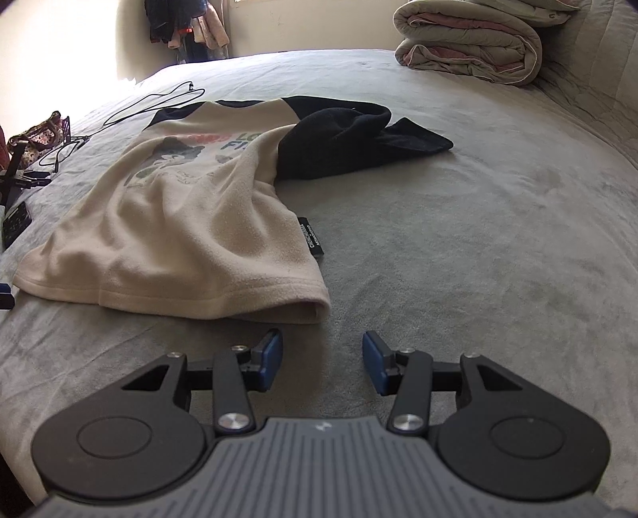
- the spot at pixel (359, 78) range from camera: 613 mm
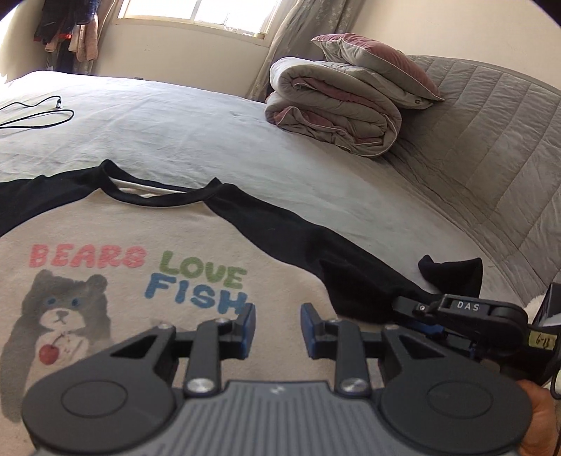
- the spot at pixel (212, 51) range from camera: 1679 mm
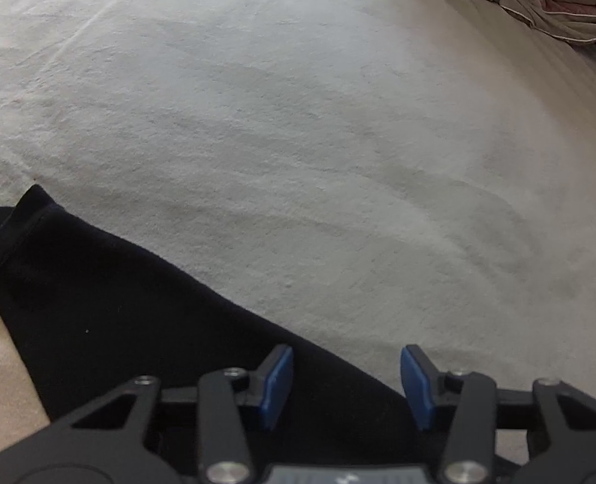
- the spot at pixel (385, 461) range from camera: 140 mm
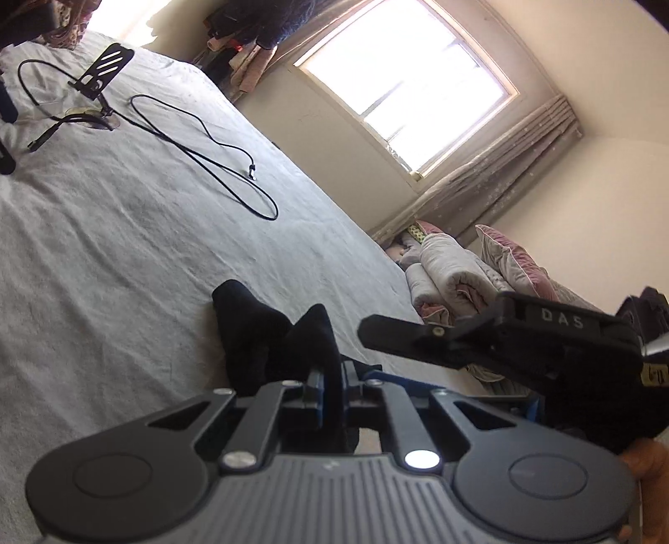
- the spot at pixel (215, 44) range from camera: 1476 mm
